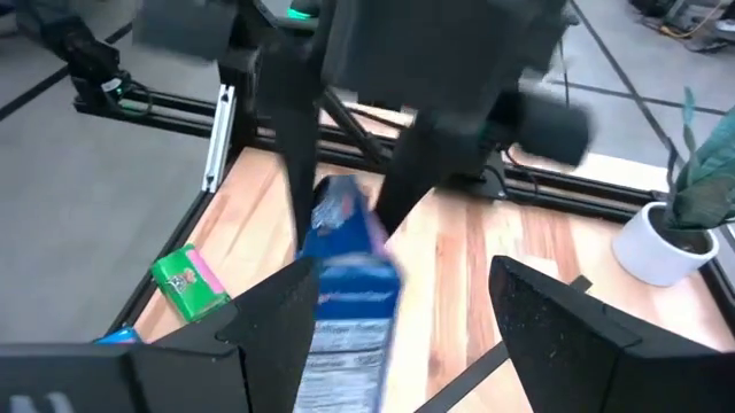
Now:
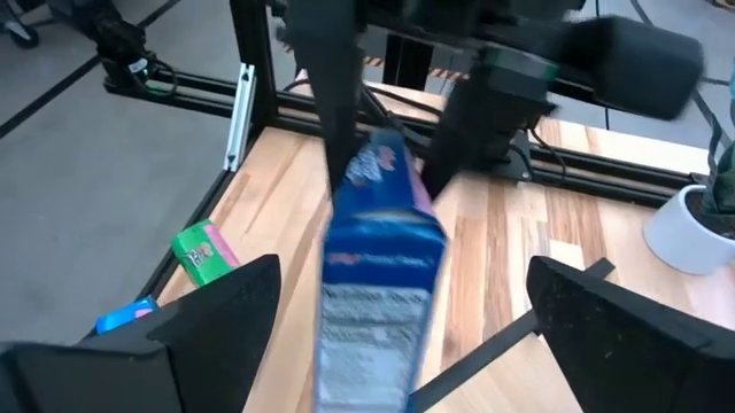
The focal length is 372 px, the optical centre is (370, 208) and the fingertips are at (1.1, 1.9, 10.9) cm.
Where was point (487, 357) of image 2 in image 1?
[477, 377]
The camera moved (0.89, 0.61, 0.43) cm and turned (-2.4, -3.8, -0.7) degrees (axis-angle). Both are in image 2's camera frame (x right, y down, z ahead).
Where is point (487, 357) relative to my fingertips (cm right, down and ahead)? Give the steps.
In image 1: (477, 377)
Lens distortion: small
Corrected for the turn = (477, 377) rotated by (2.4, 3.8, 0.7) degrees = (500, 363)
Shift in x = 500 − 487 = 13 px
Pixels from centre = 500 − 370 = 130 px
Depth = (focal length × move right − pixels from centre × move ahead) / shift = (372 × 0.89 − 130 × 0.43) / 13 = (331.08 − 55.9) / 13 = 275.18 / 13 = 21.2 cm
Right of the camera = (x − centre x) × depth / focal length = (487 − 370) × 21.2 / 372 = 6.7 cm
Down from the camera = (y − centre y) × depth / focal length = (357 − 208) × 21.2 / 372 = 8.5 cm
From the fingertips = (right, down, depth) − fingertips = (6.7, 8.5, 21.2) − (1.1, 1.9, 10.9) = (5.6, 6.6, 10.3) cm
Between the fingers? no
